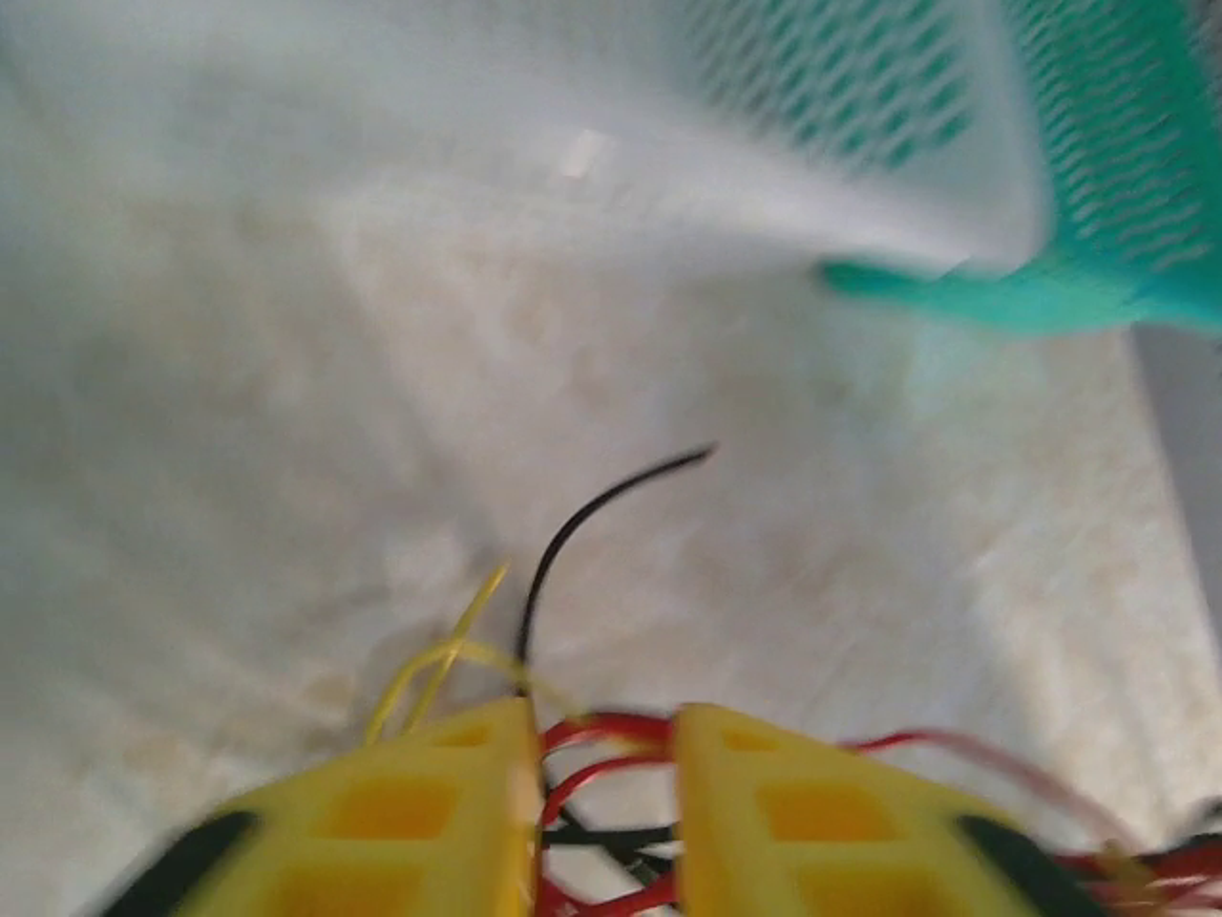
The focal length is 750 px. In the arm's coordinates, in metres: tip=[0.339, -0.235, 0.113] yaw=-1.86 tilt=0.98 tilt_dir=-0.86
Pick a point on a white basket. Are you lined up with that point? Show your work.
White basket: pixel (673, 128)
Where the gripper would land if it went straight down: (329, 725)
Gap right in the picture ≈ 0.006 m
Gap up in the picture ≈ 0.091 m
Picture right, in the arm's axes = (cos(yaw), sin(yaw)) = (cos(-1.86), sin(-1.86)) = (-0.285, -0.958)
Picture up, in the arm's axes = (-sin(yaw), cos(yaw)) = (0.958, -0.285)
Move = gap right × picture right + gap up × picture up = 0.006 × (-0.285, -0.958) + 0.091 × (0.958, -0.285) = (0.085, -0.032) m
Target = tip + move = (0.339, -0.235) + (0.085, -0.032) = (0.424, -0.267) m
Distance to move = √(0.085² + (-0.032)²) = 0.091 m
Lined up (within 0.02 m)? 0.091 ≥ 0.02, so no
